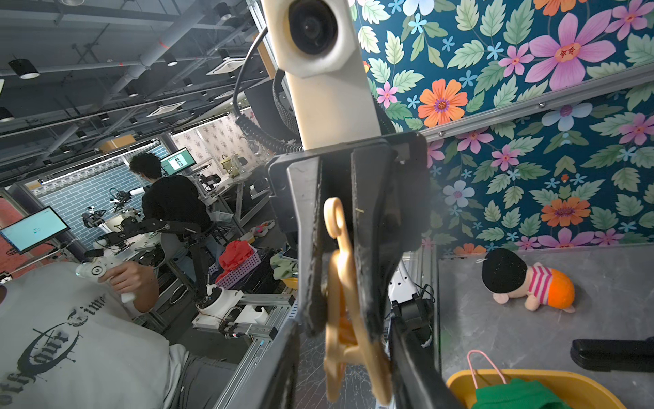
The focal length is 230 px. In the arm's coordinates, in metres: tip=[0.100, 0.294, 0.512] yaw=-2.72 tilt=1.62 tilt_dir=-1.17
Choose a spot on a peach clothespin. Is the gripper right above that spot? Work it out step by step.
Peach clothespin: at (339, 276)
Going straight down, the gripper lands at: (339, 329)
Offset right in the image: about 0.008 m
Offset up in the image: about 0.002 m
Image right, in the arm's axes = (cos(yaw), sin(yaw)) = (cos(-2.72), sin(-2.72)) = (-0.912, -0.409)
Image up, in the arm's axes = (-sin(yaw), cos(yaw)) = (0.409, -0.912)
Move = offset right * image right + offset up * image up = 0.008 * (-0.912, -0.409) + 0.002 * (0.409, -0.912) = (-0.006, -0.005) m
Goal = tip + move = (0.100, 0.294) + (-0.006, -0.005) = (0.094, 0.289) m
Length of the move = sqrt((-0.006)^2 + (-0.005)^2) = 0.008 m
Lined up (within 0.02 m)? 0.008 < 0.02, so yes
